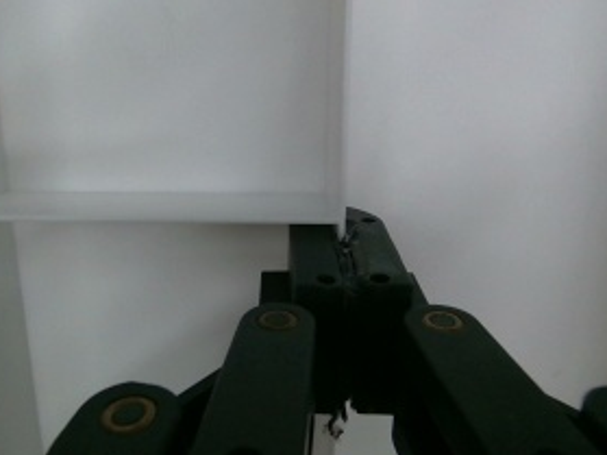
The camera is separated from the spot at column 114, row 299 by 161 millimetres.
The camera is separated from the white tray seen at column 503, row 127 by 151 millimetres.
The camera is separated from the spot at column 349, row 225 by 125 millimetres.
